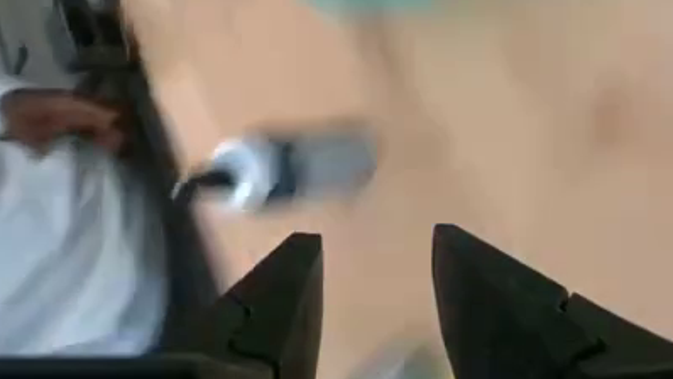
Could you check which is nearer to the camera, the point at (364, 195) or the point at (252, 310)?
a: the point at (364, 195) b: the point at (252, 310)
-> b
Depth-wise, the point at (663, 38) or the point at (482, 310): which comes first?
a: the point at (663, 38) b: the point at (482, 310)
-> b
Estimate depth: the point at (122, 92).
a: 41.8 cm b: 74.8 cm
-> a
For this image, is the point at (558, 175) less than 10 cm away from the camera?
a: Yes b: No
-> b
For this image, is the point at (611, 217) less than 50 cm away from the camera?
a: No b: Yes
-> b
